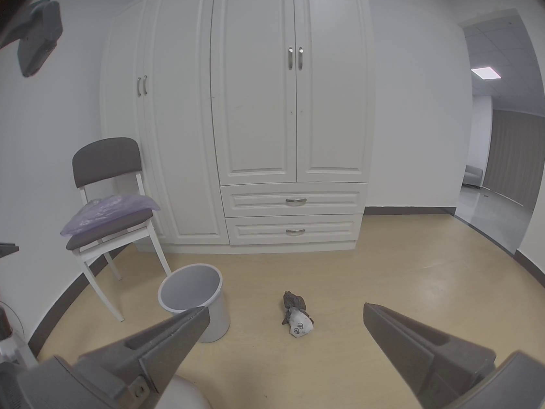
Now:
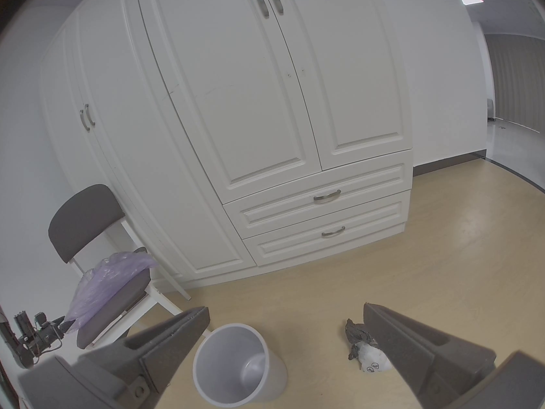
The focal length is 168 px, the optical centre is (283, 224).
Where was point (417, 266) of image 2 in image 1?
[356, 274]
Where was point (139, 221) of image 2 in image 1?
[149, 179]
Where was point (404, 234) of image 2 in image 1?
[354, 251]
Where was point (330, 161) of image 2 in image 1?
[303, 177]
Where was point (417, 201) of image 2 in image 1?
[375, 232]
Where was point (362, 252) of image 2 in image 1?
[316, 255]
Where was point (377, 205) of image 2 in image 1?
[333, 219]
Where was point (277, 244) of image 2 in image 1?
[250, 229]
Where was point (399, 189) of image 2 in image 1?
[352, 211]
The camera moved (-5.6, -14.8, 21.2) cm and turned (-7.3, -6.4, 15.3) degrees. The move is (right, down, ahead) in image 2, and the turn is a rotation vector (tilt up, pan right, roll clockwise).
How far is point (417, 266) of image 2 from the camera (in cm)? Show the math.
In image 1: (356, 274)
Lens distortion: too large to triangulate
Depth ≈ 61.1 cm
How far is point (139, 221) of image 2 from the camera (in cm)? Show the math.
In image 1: (149, 179)
Lens distortion: too large to triangulate
Depth ≈ 64.0 cm
